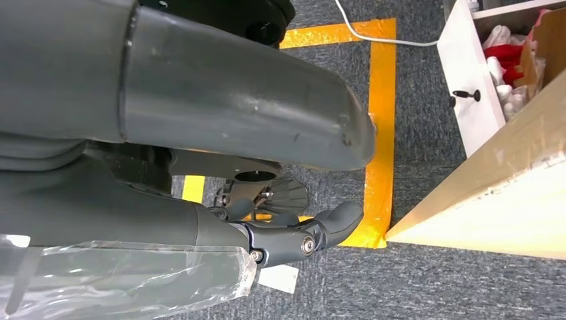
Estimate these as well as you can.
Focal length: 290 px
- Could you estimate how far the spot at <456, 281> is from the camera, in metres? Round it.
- 0.55 m
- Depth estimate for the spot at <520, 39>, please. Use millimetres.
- 593 mm
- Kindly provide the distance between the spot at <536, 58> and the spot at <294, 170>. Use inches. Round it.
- 19 in
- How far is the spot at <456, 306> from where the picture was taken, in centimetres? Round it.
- 54 cm
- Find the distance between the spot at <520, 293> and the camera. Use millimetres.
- 518 mm
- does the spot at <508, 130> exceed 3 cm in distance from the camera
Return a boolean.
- true
